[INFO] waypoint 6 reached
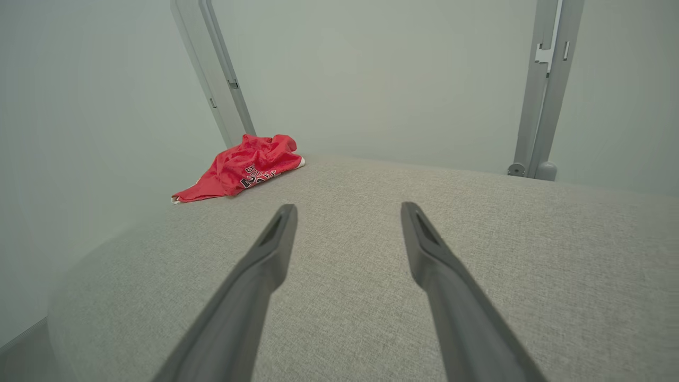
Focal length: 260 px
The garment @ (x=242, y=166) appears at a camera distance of eighteen inches.
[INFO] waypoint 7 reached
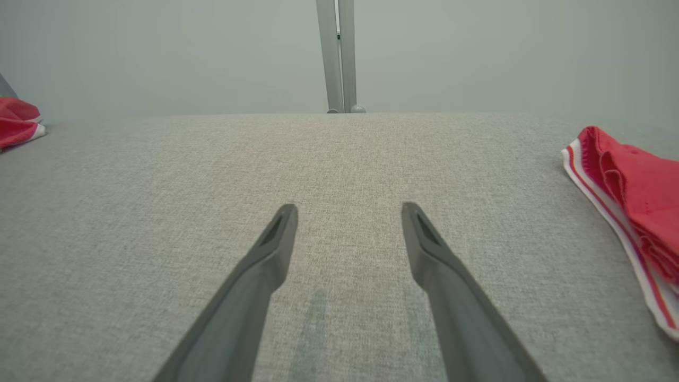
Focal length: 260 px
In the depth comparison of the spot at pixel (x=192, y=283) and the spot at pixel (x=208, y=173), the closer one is the spot at pixel (x=192, y=283).
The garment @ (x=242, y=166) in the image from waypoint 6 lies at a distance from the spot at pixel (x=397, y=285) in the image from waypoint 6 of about thirteen inches.
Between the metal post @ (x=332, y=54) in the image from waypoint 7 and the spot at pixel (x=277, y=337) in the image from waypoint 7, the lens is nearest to the spot at pixel (x=277, y=337) in the image from waypoint 7.
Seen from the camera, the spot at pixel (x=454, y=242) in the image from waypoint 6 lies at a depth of ten inches.
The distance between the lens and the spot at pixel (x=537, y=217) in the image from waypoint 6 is eleven inches.
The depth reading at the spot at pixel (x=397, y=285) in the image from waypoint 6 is nine inches.
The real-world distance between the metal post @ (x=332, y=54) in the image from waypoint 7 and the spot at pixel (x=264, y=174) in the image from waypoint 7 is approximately eighteen inches.
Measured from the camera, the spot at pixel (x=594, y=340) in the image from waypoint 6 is seven inches away.
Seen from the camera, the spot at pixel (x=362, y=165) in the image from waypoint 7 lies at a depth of nine inches.
